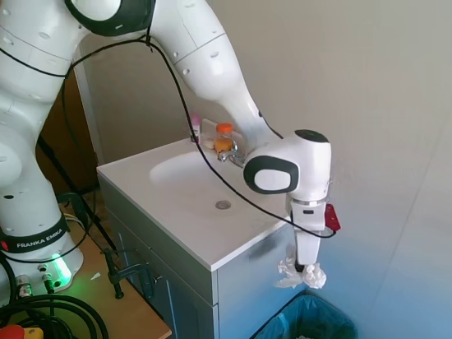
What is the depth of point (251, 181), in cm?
63.3
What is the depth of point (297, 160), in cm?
62.1
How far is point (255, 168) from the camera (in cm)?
61.8
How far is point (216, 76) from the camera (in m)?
0.539
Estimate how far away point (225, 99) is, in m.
0.636
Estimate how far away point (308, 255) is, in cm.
65.1
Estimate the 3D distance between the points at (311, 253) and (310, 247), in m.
0.015
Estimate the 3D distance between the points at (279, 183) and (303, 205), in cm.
7.8
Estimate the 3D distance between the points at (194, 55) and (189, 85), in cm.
5.7
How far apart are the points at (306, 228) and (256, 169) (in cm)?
15.3
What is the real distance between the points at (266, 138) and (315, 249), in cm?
25.5
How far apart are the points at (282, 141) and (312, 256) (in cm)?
23.6
